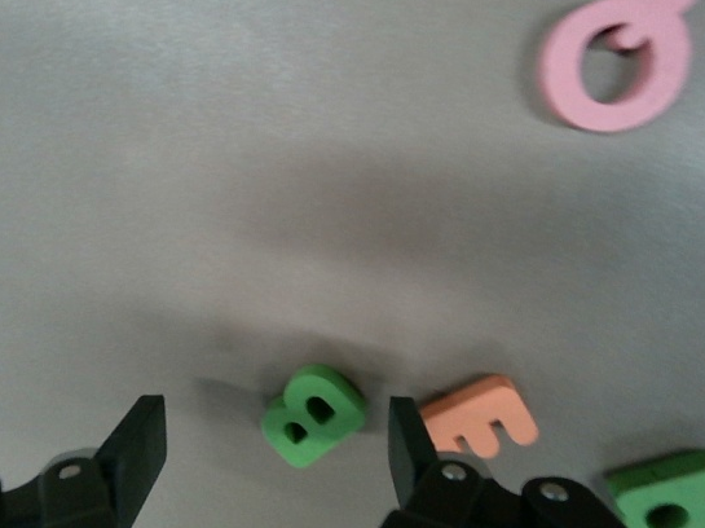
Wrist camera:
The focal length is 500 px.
Looking at the image, how far left or right of the fingertips is the pink letter at (616, 56)? Reply in plain English.
=> Should be 3.6 inches right.
Shift needed to aim at the orange letter at (481, 414), excluding any forward motion? Reply in plain English.
=> About 2.5 inches right and 0.5 inches up.
Compute the depth of the pink letter at (616, 56) in camera coordinates. Reply in plain English.
=> The camera is 5.1 inches from the pink letter at (616, 56).
